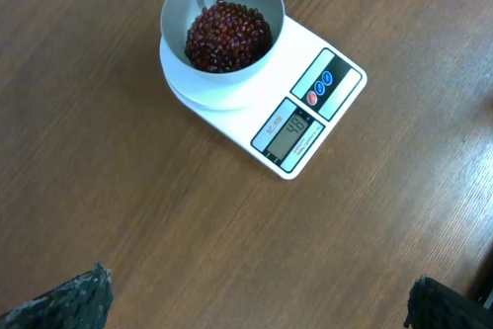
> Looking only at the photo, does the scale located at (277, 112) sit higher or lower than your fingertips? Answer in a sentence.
In the photo, the scale located at (277, 112) appears higher than the fingertips.
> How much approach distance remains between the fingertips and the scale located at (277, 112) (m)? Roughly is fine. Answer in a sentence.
Looking down the gripper's axis, the fingertips are behind the scale by 0.28m.
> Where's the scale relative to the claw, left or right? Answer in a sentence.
With respect to the fingers, the scale is located on the right.
